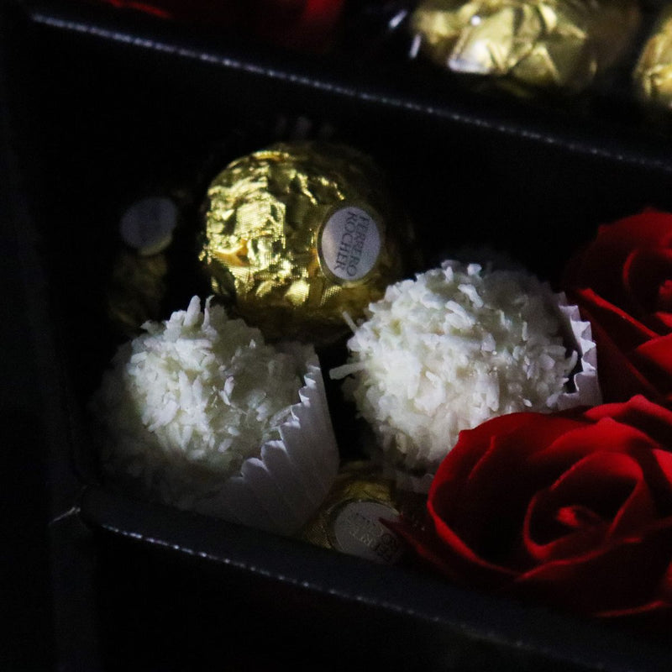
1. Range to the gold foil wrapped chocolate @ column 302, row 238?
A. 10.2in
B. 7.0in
B
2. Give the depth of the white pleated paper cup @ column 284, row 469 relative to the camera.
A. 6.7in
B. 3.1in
A
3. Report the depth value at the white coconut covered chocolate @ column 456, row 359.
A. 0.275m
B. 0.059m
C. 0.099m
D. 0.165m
D
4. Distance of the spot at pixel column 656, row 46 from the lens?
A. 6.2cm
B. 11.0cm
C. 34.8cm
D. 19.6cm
D
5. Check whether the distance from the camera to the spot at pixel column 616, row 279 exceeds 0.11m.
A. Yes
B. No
A
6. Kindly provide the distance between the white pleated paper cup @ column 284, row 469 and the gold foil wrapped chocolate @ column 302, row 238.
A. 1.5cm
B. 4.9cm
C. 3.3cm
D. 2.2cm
C
